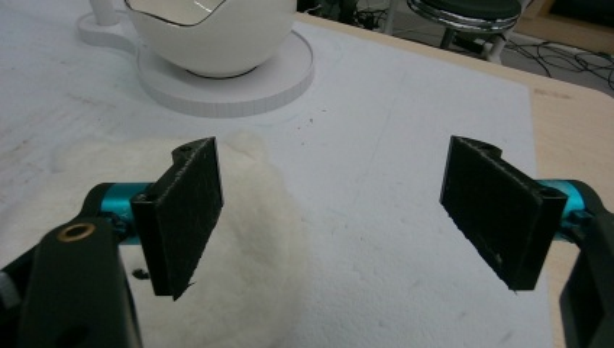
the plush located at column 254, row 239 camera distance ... 0.18 meters
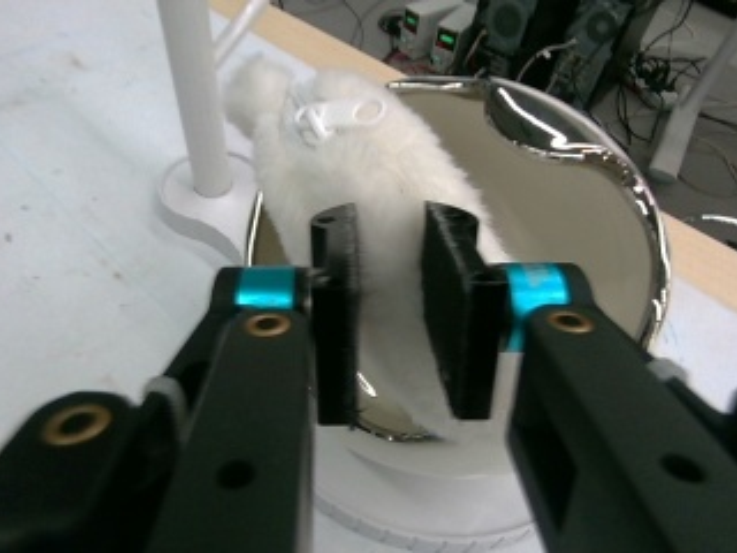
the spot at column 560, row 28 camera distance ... 1.41 meters
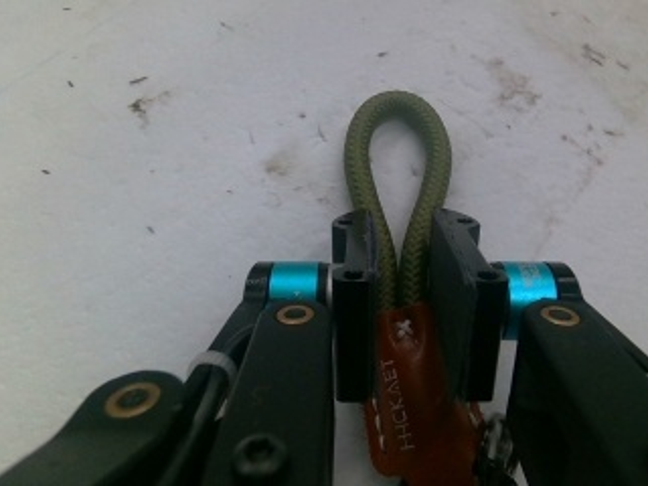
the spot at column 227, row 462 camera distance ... 0.05 meters
